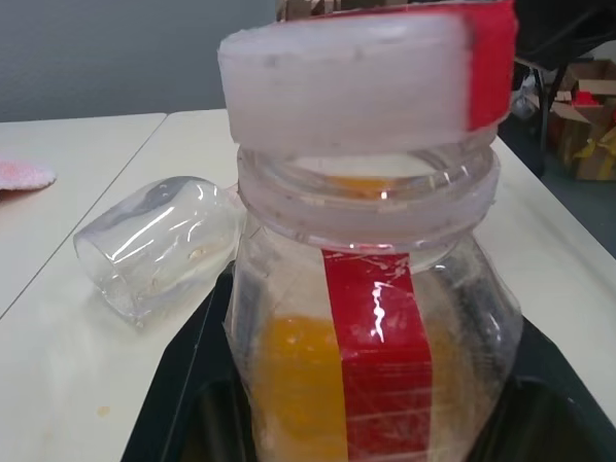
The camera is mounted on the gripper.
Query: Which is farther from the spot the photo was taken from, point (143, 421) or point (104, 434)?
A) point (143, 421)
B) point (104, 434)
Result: B) point (104, 434)
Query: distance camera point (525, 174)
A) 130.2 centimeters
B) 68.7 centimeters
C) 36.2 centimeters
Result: C) 36.2 centimeters
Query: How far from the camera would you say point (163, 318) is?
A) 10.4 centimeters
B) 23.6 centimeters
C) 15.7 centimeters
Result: B) 23.6 centimeters
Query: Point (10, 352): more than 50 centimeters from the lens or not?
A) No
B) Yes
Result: A) No
